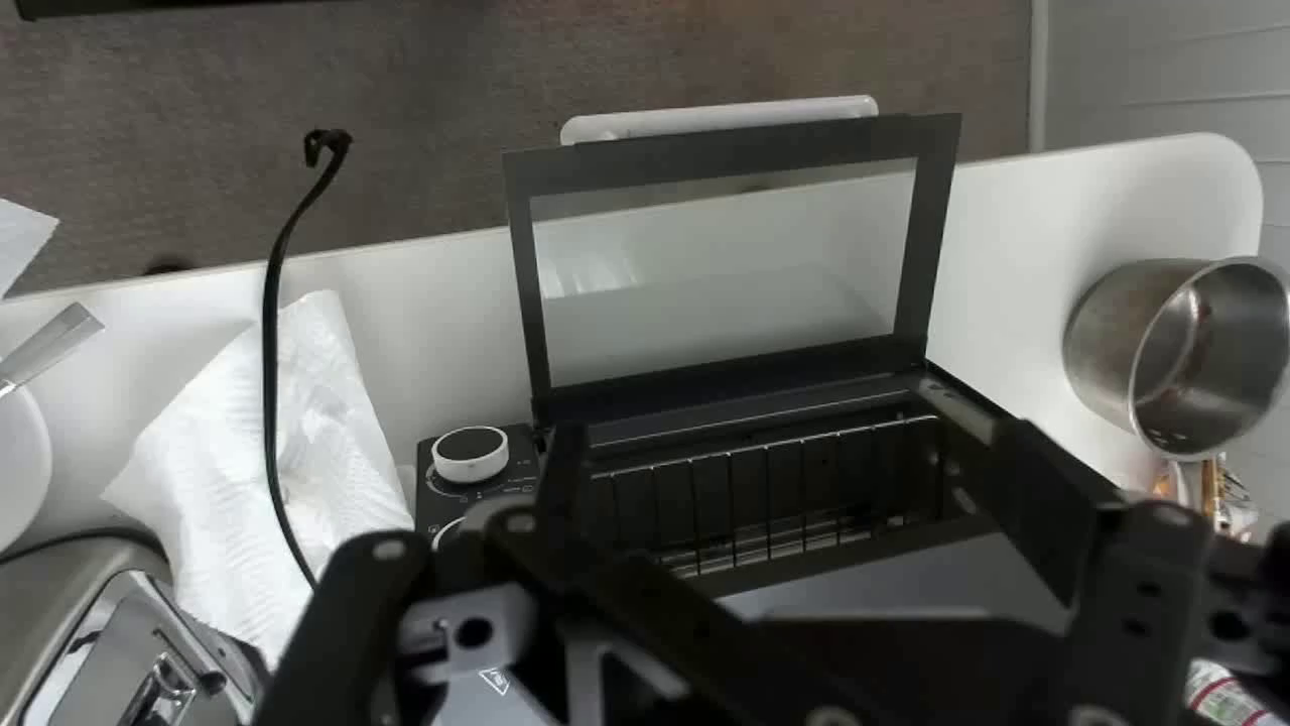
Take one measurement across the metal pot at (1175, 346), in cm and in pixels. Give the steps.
Real size ≈ 15.1 cm
Edge pixels: (1176, 259), (1176, 458)
Apparent size = 458 - 259 = 199 px
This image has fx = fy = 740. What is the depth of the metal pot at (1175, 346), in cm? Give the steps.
Distance = focal length * real size / apparent size = 740 * 15.1 / 199 = 56.2 cm
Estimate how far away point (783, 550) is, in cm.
49.6
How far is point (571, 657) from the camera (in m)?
0.097
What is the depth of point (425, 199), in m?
1.143
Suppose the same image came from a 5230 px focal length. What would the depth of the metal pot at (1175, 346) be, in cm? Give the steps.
Distance = focal length * real size / apparent size = 5230 * 15.1 / 199 = 396.8 cm
